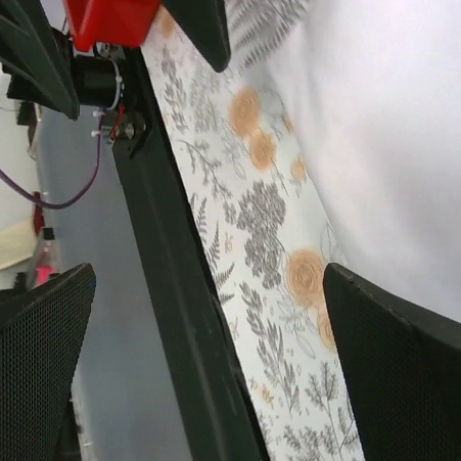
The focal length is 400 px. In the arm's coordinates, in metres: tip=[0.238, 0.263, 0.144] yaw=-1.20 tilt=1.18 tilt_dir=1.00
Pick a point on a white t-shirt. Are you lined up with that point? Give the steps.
White t-shirt: pixel (406, 75)
Going straight down, the gripper lands at: (391, 252)
Error right in the picture: about 0.013 m
Error up in the picture: about 0.091 m
Picture right, in the arm's axes = (cos(yaw), sin(yaw)) = (cos(-1.20), sin(-1.20)) = (0.362, -0.932)
Picture up, in the arm's axes = (-sin(yaw), cos(yaw)) = (0.932, 0.362)
Move = error right * picture right + error up * picture up = 0.013 * (0.362, -0.932) + 0.091 * (0.932, 0.362) = (0.090, 0.021) m
New position = tip + move = (0.238, 0.263) + (0.090, 0.021) = (0.328, 0.284) m
Length of the move = sqrt(0.090^2 + 0.021^2) = 0.092 m
Lined up (within 0.02 m)? 0.092 >= 0.02, so no
